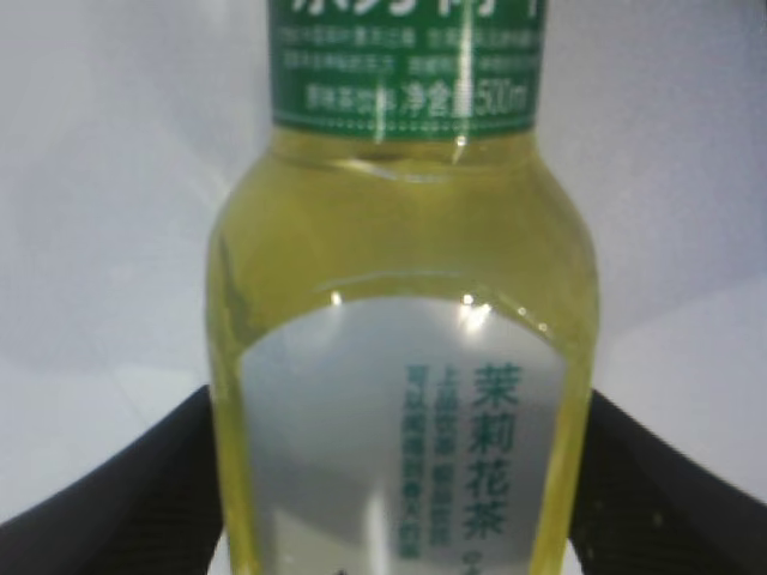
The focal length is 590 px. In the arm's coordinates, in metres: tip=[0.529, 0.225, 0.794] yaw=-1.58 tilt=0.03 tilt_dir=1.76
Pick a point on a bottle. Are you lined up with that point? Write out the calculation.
Bottle: at (350, 449)
Going straight down, the gripper lands at: (395, 423)
Error right in the picture: about -0.005 m
Error up in the picture: about 0.022 m (measured parallel to the ground, though from here the point appears below the landing spot)
Picture right, in the arm's axes = (cos(yaw), sin(yaw)) = (cos(-1.58), sin(-1.58)) = (-0.009, -1.000)
Picture up, in the arm's axes = (-sin(yaw), cos(yaw)) = (1.000, -0.009)
Move = error right * picture right + error up * picture up = -0.005 * (-0.009, -1.000) + 0.022 * (1.000, -0.009) = (0.022, 0.005) m
New position = tip + move = (0.529, 0.225) + (0.022, 0.005) = (0.551, 0.230) m
Length of the move = sqrt(0.022^2 + 0.005^2) = 0.023 m
Lined up (within 0.02 m)? 0.023 >= 0.02, so no
